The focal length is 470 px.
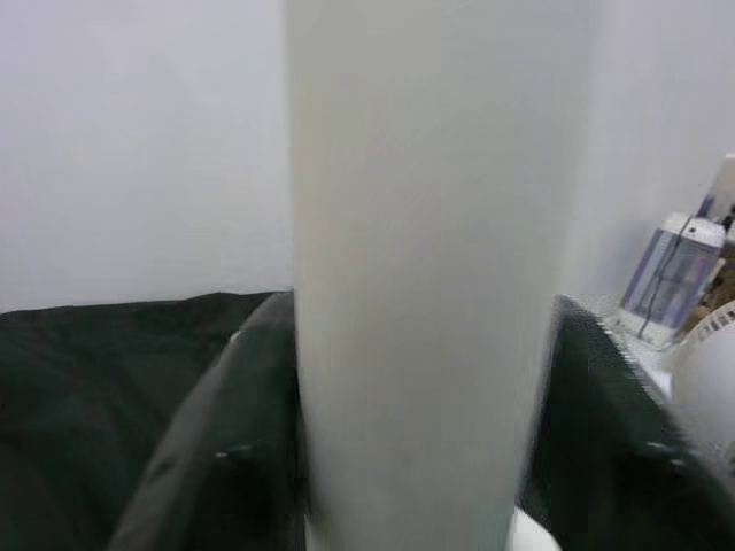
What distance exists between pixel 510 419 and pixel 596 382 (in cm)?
1.2

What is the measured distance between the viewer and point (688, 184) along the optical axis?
0.845 meters

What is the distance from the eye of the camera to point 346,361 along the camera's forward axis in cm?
5.6

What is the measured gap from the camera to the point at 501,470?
63 mm

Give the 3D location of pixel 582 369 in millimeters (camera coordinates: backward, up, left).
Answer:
(-63, -13, -29)

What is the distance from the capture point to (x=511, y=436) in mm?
62

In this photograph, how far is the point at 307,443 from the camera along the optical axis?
0.206ft

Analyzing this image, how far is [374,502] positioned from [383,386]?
17 millimetres

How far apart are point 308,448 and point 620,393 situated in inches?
1.63

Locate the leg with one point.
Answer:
(425,288)

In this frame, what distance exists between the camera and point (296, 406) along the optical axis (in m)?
0.062

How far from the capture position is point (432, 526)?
0.062 meters

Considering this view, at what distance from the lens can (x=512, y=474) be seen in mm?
65

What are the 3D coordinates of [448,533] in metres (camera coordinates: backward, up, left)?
(-0.063, -0.035, -0.010)

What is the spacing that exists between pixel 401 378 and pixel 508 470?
0.022m
